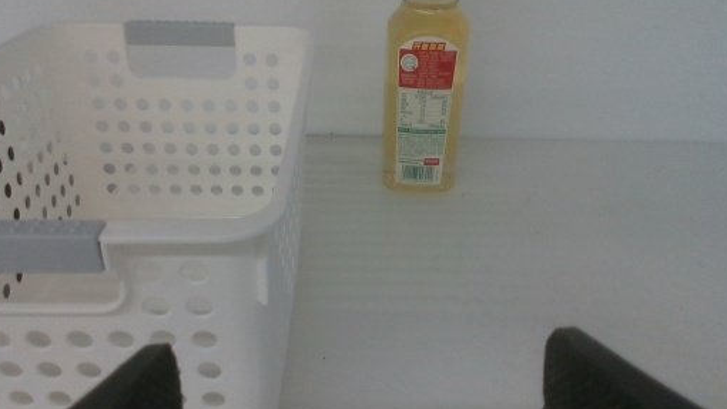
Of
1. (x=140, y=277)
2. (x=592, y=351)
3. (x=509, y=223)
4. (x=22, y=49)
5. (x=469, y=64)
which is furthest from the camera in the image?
(x=469, y=64)

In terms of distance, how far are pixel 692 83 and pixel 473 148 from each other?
0.675ft

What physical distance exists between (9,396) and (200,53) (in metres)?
0.251

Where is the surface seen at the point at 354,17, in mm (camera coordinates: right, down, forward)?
(-8, -168, 587)

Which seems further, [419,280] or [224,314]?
[419,280]

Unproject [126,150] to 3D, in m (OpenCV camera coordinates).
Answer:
(-0.169, -0.039, 0.461)

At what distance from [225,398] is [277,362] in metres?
0.055

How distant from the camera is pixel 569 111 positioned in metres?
0.624

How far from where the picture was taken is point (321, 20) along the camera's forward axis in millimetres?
589

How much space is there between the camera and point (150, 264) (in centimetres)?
20.4

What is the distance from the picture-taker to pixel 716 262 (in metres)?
0.442

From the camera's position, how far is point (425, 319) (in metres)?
0.389

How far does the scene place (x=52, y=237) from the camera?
0.194 metres

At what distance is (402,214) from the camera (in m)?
0.509

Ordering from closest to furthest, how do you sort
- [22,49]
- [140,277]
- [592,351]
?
[592,351], [140,277], [22,49]

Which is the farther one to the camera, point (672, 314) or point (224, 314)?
point (672, 314)

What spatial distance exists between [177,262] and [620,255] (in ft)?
1.122

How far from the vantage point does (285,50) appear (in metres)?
0.421

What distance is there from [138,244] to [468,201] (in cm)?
36.6

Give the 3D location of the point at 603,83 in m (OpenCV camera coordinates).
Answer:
(0.223, -0.113, 0.608)

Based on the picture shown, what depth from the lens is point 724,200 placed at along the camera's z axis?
522 millimetres

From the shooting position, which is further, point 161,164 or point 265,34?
point 161,164

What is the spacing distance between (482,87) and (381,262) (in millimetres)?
248
